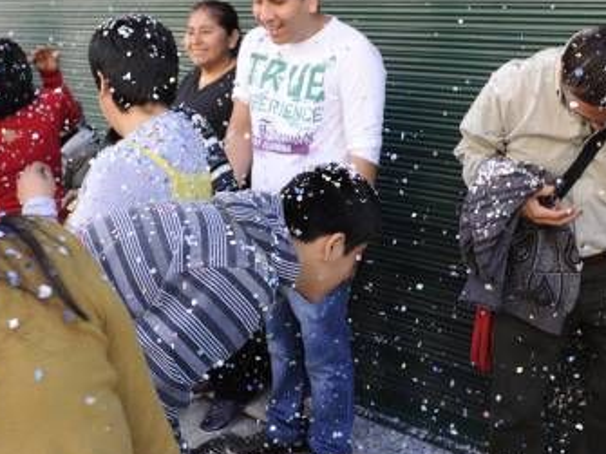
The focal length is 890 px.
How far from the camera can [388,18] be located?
13.0 feet

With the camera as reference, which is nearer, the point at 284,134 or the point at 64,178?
the point at 284,134

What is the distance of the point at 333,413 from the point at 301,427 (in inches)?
14.3

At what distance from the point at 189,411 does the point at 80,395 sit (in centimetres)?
336

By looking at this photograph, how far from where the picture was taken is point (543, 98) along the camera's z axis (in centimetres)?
293

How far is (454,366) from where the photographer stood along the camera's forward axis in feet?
12.9

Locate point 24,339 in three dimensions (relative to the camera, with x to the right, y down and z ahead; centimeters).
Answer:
(-36, 14, 116)

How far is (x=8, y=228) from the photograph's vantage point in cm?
129

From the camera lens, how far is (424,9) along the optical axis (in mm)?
3820

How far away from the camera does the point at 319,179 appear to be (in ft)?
7.30

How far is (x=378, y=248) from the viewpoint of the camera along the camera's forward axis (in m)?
4.16

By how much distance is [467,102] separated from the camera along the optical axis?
3.75 metres

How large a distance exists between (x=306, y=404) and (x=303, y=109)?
148 cm

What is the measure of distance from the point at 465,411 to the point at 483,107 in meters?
1.48

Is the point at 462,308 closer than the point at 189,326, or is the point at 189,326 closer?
the point at 189,326

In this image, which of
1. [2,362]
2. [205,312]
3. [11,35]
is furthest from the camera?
[11,35]

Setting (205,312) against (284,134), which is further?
(284,134)

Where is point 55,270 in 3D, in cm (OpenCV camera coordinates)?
(-35, 6, 125)

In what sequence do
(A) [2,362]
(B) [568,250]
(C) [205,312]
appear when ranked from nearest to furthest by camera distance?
1. (A) [2,362]
2. (C) [205,312]
3. (B) [568,250]

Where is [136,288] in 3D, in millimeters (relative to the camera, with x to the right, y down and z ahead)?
(-317, 117, 1701)

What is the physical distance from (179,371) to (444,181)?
230cm

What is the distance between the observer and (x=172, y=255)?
1.70m

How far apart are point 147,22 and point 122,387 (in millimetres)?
1563
